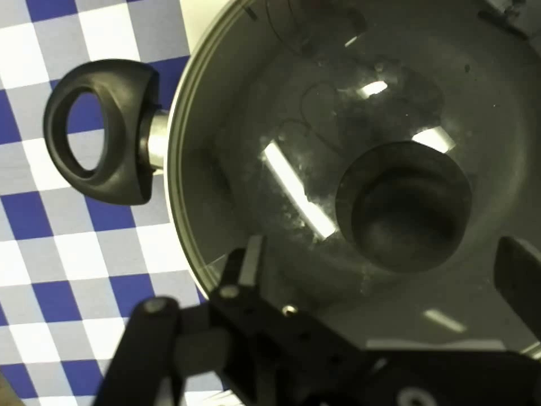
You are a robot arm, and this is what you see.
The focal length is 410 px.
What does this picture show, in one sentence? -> It shows a close view from above of a dark, shiny round piece of cookware with a black handle, resting on a checked cloth.
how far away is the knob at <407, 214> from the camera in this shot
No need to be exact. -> Approx. 0.16 m.
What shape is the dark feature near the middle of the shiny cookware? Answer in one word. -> Round
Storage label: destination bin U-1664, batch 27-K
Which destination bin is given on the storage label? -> The destination bin is U-1664.
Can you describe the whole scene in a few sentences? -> A large round piece of cookware with a shiny dark surface fills most of the view, and a black loop handle sticks out on its left. It sits on a blue, white and grey checked cloth, and bright lights reflect off its surface. Dark parts of a gripper reach in along the bottom and right edges.
